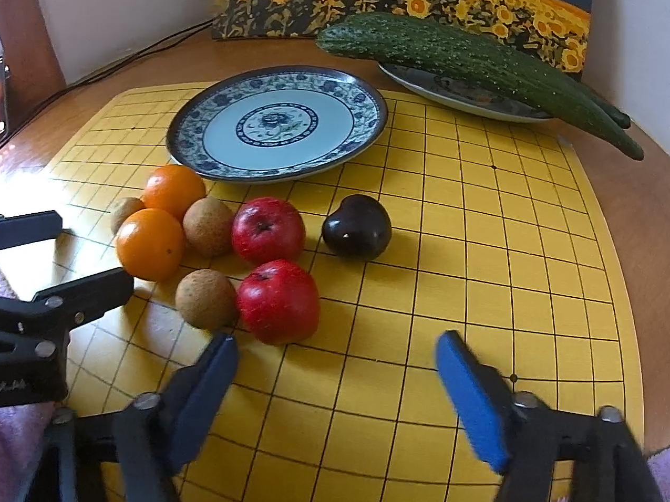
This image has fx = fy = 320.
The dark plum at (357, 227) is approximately 2.6 centimetres in width.
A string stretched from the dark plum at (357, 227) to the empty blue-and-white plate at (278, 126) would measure 11.4 centimetres.
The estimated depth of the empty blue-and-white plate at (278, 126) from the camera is 20.3 centimetres.
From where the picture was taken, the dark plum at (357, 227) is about 12.9 centimetres away.
